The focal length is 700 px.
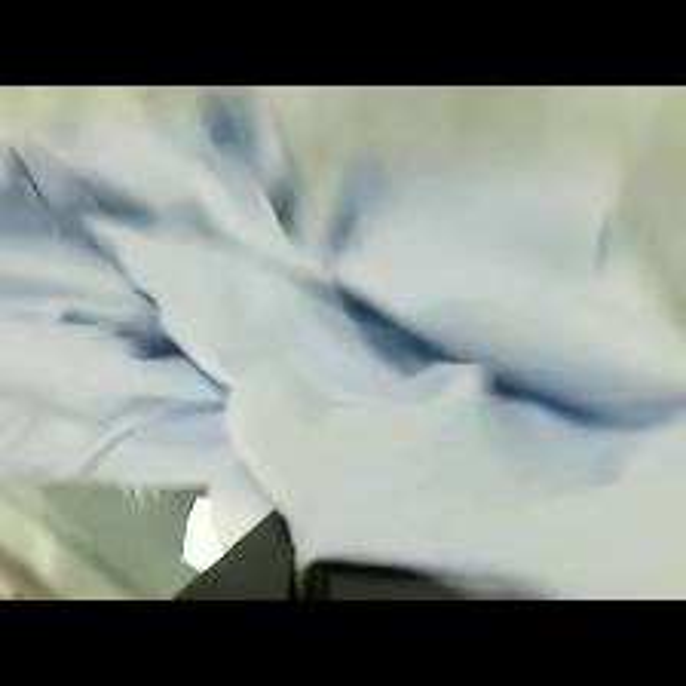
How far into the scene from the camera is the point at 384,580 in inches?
5.43
